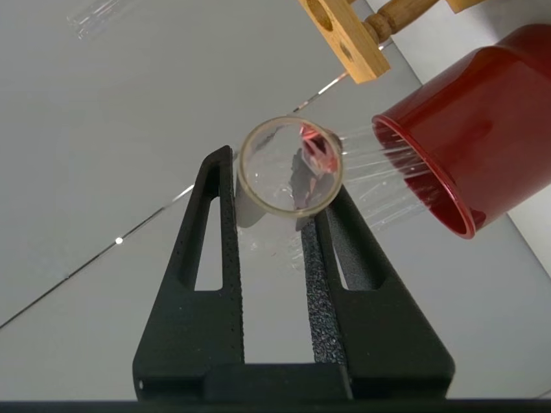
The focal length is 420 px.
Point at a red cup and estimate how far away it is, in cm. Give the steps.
Location: (504, 122)
Endpoints: (464, 56), (550, 183)
Apparent size = √((550 − 464)² + (183 − 56)²) = 153 px
Real size ≈ 7.5 cm
Depth = focal length × real size ÷ apparent size = 420 × 7.5 ÷ 153 = 20.6 cm
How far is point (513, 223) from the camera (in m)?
0.425
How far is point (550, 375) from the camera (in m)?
0.450
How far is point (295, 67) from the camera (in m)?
0.407
